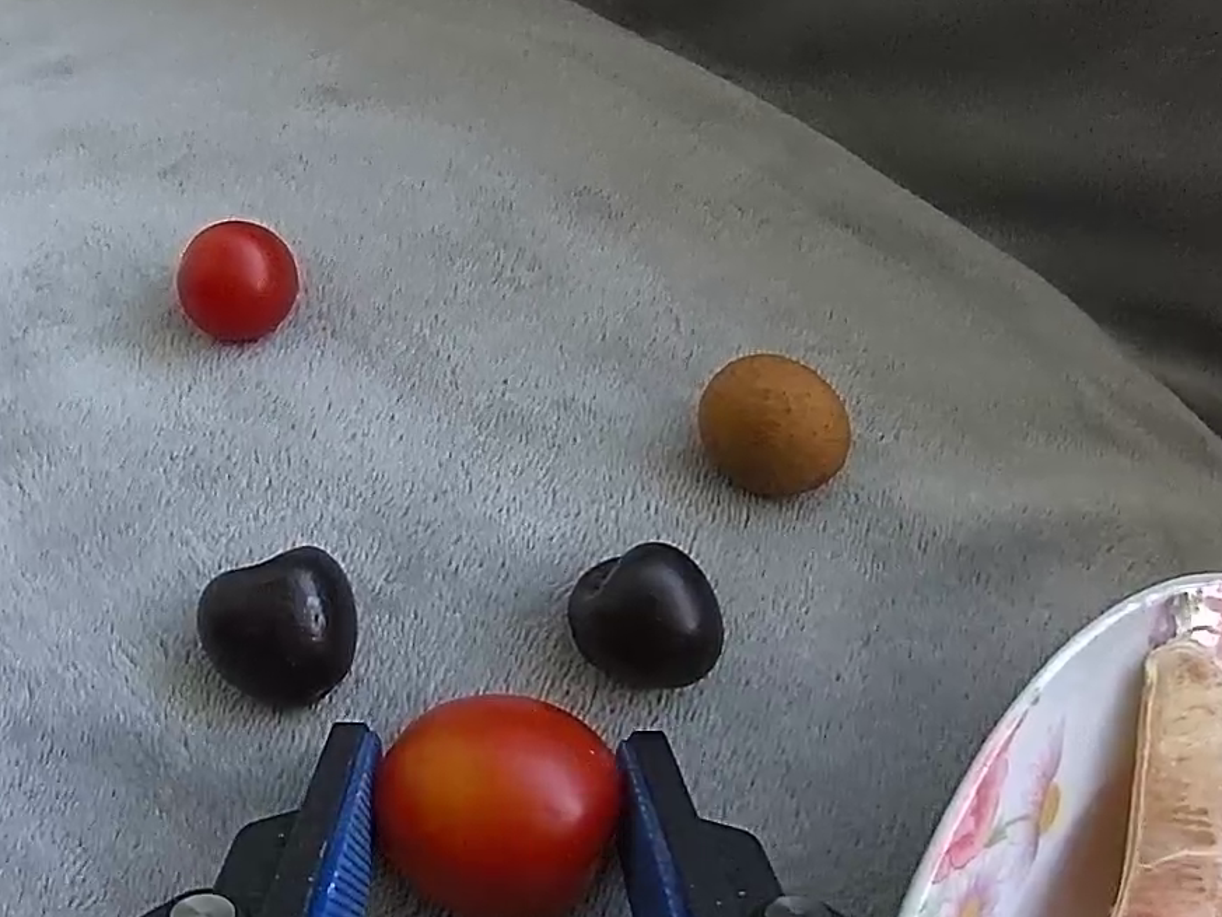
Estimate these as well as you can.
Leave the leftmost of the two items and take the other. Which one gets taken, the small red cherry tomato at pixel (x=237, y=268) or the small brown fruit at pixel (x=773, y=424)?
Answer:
The small brown fruit.
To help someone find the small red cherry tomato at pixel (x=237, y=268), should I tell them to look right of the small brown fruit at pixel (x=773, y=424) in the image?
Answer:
No.
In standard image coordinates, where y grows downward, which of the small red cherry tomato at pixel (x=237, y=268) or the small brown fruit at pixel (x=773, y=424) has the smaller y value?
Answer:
The small red cherry tomato.
